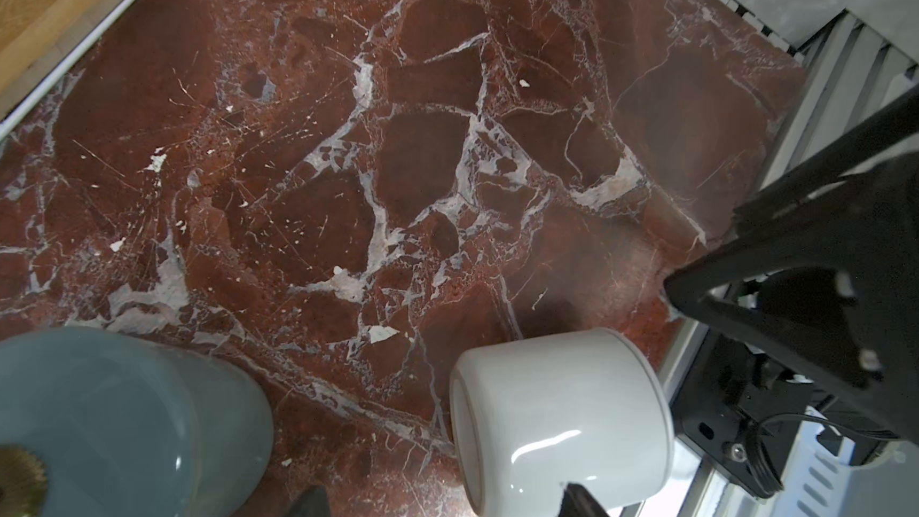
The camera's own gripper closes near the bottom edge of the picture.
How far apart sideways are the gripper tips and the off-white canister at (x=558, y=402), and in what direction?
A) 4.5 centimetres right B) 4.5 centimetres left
A) 4.5 centimetres right
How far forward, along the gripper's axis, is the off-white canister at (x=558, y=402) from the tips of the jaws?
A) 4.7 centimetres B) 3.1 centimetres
A) 4.7 centimetres
